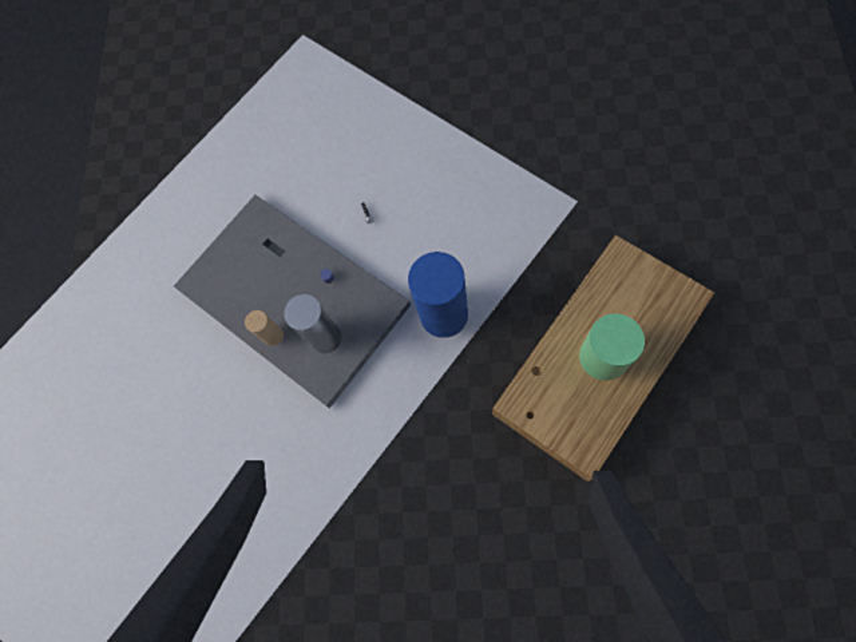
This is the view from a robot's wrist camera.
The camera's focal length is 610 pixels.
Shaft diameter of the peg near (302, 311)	1.0 in
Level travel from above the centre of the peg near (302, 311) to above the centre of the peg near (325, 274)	2.0 in
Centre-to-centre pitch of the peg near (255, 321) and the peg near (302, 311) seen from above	1.7 in
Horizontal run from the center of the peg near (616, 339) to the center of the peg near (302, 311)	8.4 in
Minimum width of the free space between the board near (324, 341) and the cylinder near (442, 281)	0.4 in
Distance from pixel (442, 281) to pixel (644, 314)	6.1 in
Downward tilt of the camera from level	71°
